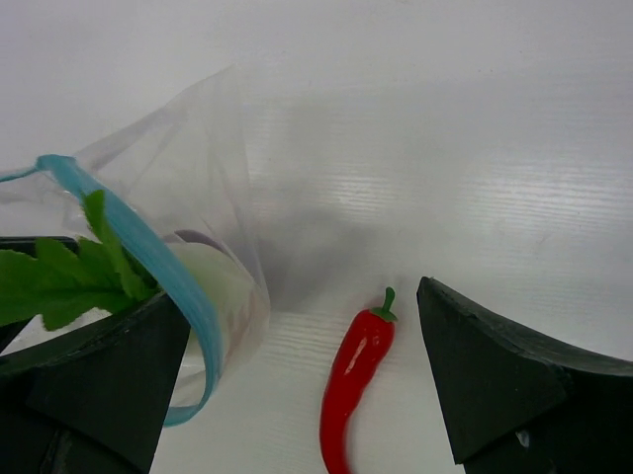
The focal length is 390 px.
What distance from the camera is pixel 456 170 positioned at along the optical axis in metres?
0.268

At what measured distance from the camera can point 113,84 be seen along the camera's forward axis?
350 millimetres

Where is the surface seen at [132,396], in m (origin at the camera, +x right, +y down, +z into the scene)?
(-0.049, 0.041, 0.101)

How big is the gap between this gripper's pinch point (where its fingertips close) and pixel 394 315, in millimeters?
141

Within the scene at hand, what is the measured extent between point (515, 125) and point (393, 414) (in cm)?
22.1

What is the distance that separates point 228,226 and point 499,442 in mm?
265

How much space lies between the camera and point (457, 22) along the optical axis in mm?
263

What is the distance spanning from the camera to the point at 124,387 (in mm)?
97

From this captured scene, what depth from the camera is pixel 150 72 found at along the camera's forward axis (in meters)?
0.338

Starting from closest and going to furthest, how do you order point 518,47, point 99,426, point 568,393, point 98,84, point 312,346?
point 568,393
point 99,426
point 518,47
point 312,346
point 98,84

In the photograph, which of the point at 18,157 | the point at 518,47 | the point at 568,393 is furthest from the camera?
the point at 18,157

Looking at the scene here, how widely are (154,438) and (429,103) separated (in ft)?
0.831

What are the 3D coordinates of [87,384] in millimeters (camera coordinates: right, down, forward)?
(-49, 31, 82)

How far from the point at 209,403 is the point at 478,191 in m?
0.277

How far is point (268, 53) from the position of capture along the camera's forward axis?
305 millimetres

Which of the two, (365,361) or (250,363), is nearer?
(365,361)

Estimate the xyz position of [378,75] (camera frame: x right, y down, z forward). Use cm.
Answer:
(4.3, -11.9, 28.1)

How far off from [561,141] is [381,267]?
0.469 ft

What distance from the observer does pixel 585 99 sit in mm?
243

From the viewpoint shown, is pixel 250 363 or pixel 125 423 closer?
pixel 125 423

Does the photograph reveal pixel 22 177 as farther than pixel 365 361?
Yes

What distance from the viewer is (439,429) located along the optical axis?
0.280 m

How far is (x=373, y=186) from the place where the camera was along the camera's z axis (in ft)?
0.938

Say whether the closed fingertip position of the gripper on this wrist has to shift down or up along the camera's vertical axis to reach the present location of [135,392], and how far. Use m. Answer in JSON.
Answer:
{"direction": "down", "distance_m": 0.022}

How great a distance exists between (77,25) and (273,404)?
0.386 meters

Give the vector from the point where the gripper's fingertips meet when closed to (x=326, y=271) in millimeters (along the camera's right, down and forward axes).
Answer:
(12, 5, 150)

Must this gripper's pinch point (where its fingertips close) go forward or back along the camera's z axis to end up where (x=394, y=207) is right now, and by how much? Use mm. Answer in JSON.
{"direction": "forward", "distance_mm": 133}
